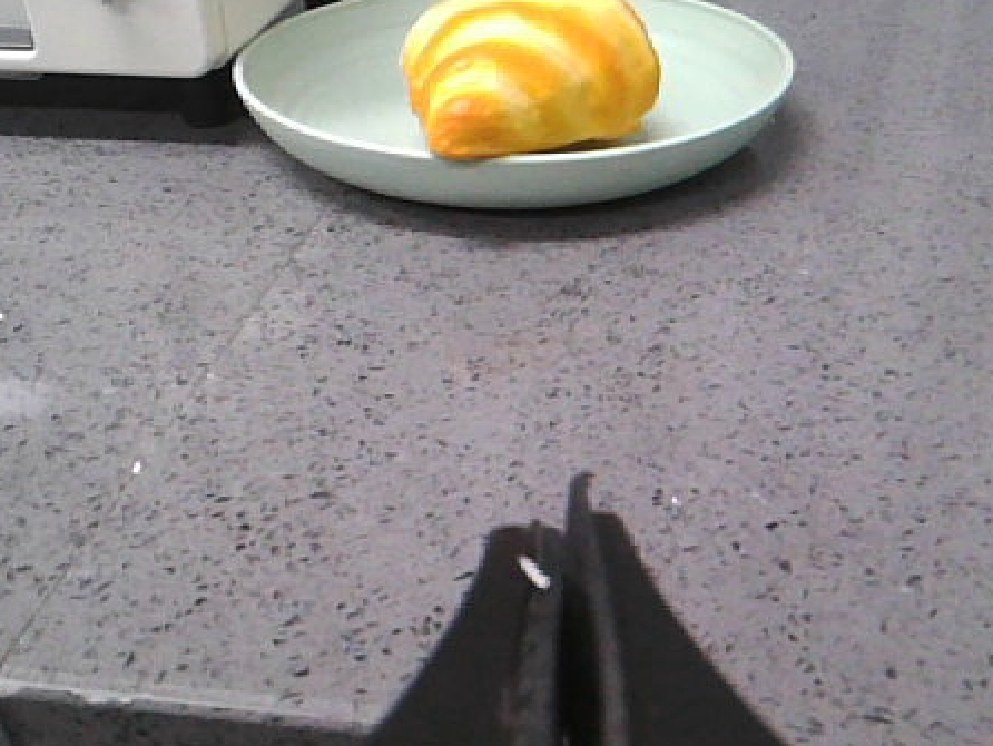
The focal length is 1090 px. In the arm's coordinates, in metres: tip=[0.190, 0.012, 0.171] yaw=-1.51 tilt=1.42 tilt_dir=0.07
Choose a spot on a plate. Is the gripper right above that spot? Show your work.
Plate: at (726, 85)
Going straight down, the gripper lands: below the image
Gap right in the image: about 0.063 m
Gap up in the image: about 0.311 m
Image right, in the arm's axes = (cos(yaw), sin(yaw)) = (cos(-1.51), sin(-1.51)) = (0.061, -0.998)
Image up, in the arm's axes = (-sin(yaw), cos(yaw)) = (0.998, 0.061)
Move = gap right * image right + gap up * image up = 0.063 * (0.061, -0.998) + 0.311 * (0.998, 0.061) = (0.314, -0.044) m
New position = tip + move = (0.190, 0.012) + (0.314, -0.044) = (0.504, -0.032) m
Distance to move = sqrt(0.314^2 + (-0.044)^2) = 0.317 m
Lined up (within 0.02 m)? 0.317 >= 0.02, so no
